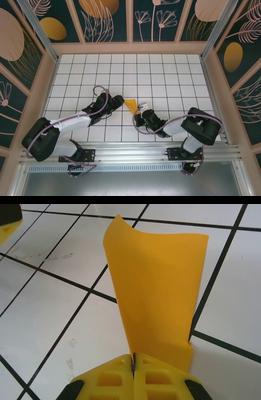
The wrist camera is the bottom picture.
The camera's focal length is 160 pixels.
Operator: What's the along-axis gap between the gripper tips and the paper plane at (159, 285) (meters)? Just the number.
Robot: 0.059
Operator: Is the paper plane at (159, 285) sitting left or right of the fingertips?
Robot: right
